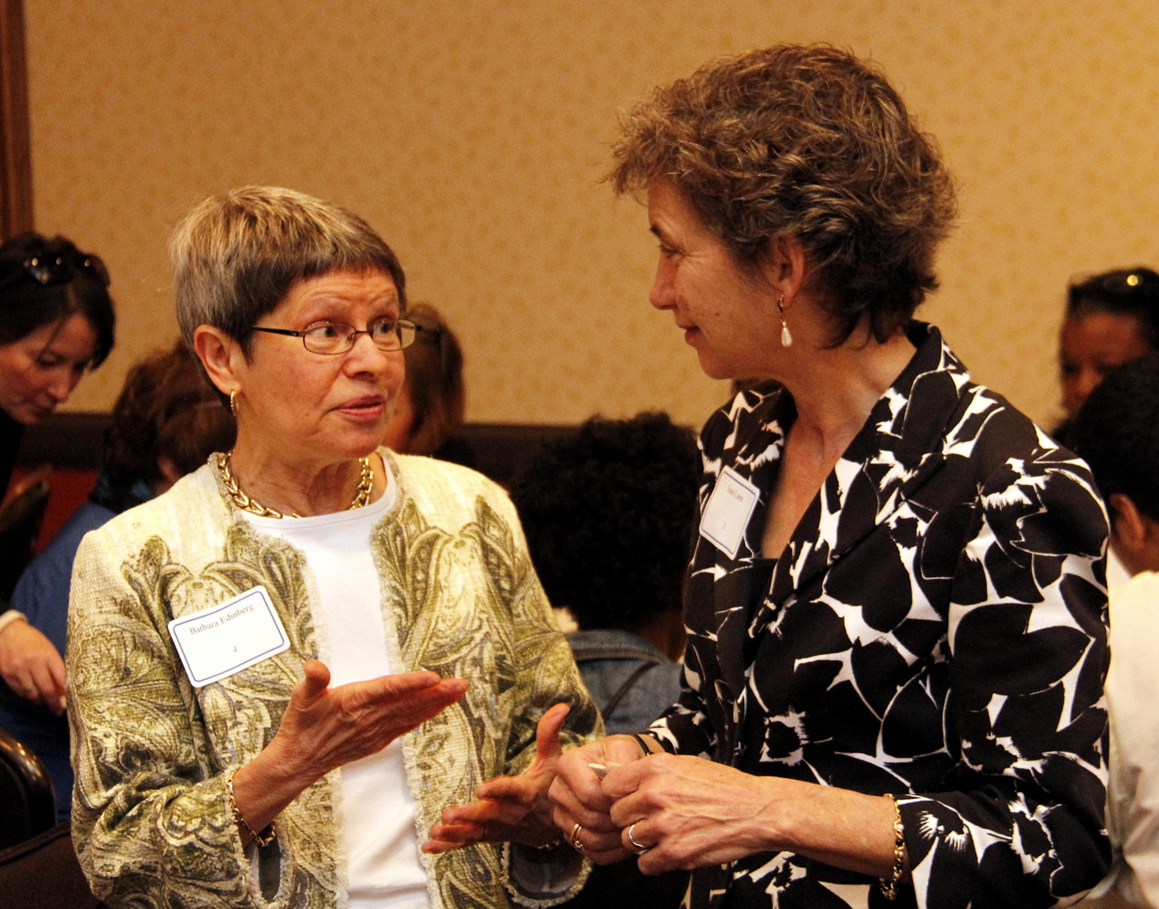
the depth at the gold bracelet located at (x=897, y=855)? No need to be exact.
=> ~51 inches
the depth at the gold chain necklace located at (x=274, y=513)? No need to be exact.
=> ~61 inches
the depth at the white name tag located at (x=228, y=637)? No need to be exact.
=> ~58 inches
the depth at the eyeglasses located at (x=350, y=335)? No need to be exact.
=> ~60 inches
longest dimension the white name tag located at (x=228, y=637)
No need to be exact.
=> ~3 inches
